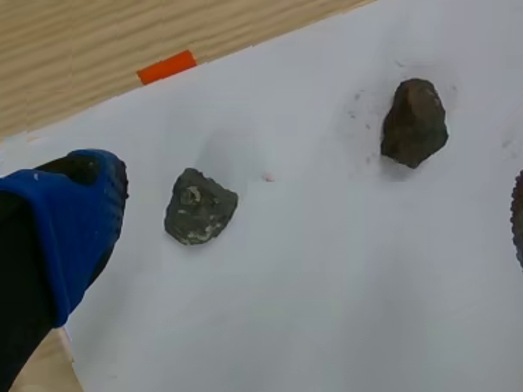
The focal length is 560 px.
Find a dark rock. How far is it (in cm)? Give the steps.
Pixel: (413, 134)
Edges: (402, 162), (433, 87)
Apparent size = √((433 - 402)² + (162 - 87)²) = 81 px
Real size ≈ 2.7 cm
Depth = focal length · real size / apparent size = 560 · 2.7 / 81 = 18.7 cm
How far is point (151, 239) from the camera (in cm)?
19.7
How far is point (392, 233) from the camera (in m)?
0.20
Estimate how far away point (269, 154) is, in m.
0.20
